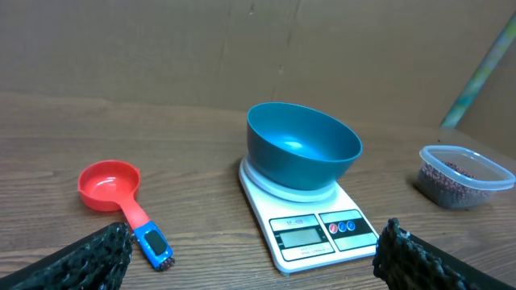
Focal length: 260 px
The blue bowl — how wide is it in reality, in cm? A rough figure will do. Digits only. 14
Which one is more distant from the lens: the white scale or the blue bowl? blue bowl
